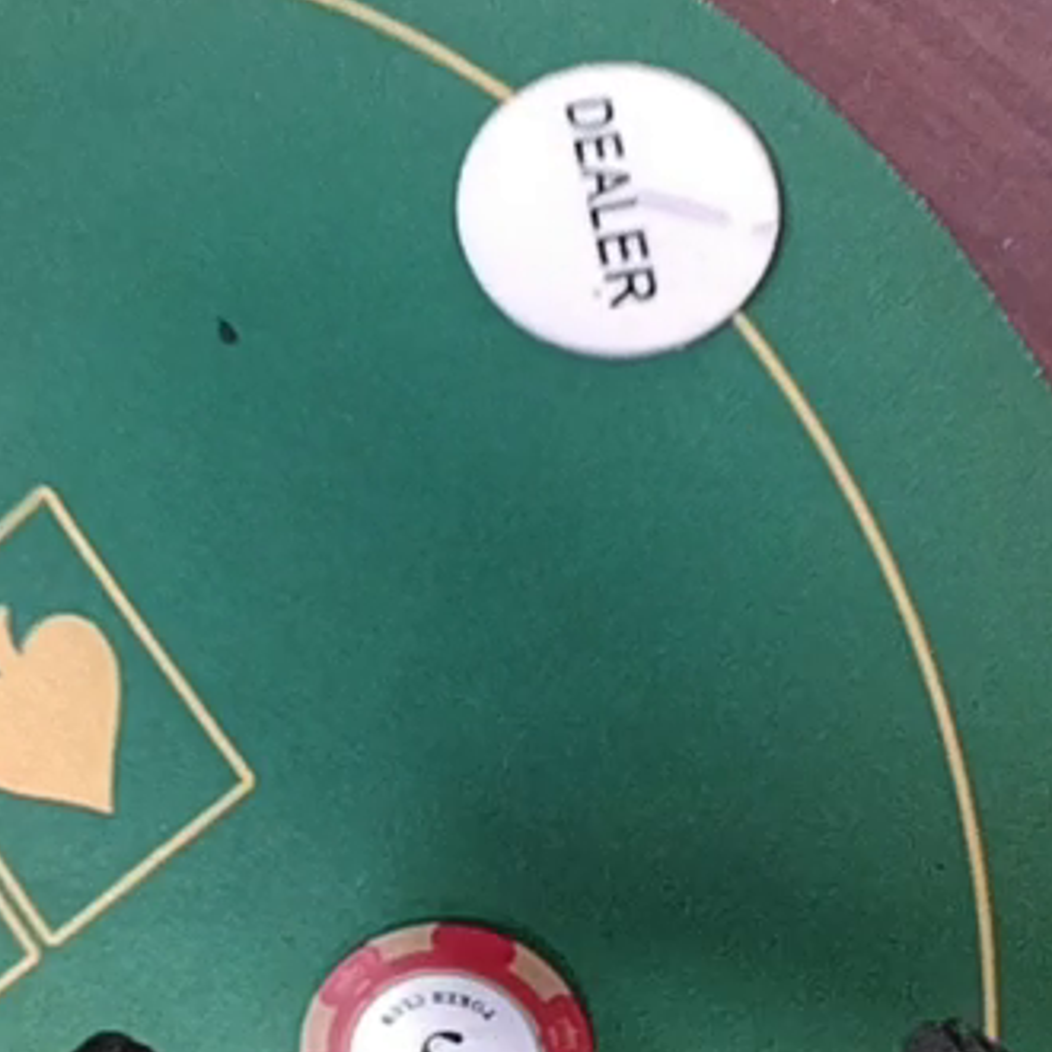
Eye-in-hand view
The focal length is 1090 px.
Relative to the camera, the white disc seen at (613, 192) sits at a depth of 154 millimetres.
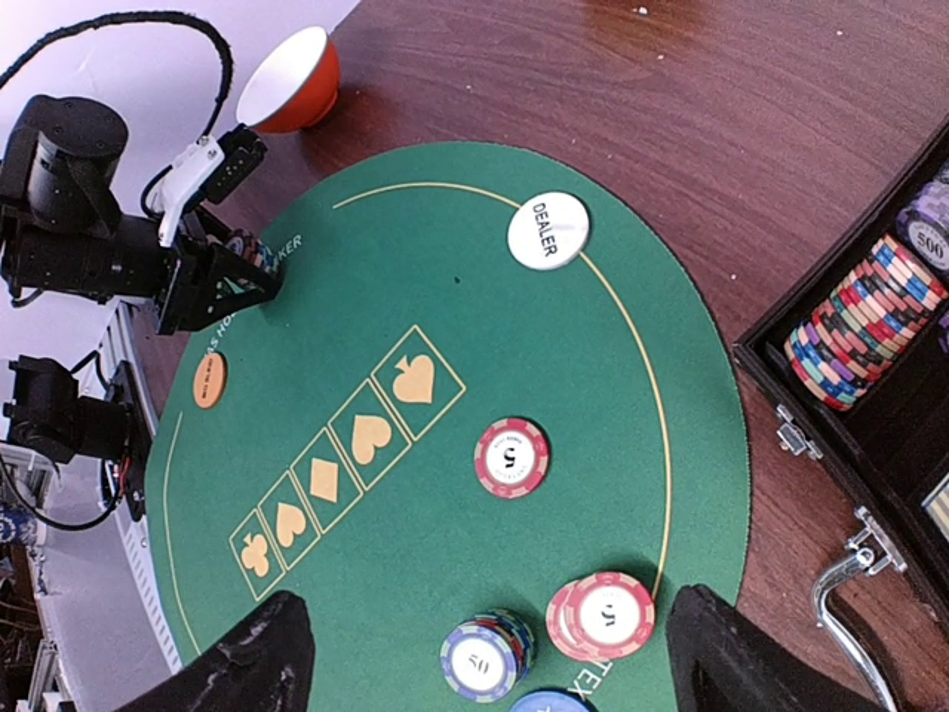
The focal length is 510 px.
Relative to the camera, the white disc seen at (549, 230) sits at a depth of 269 millimetres.
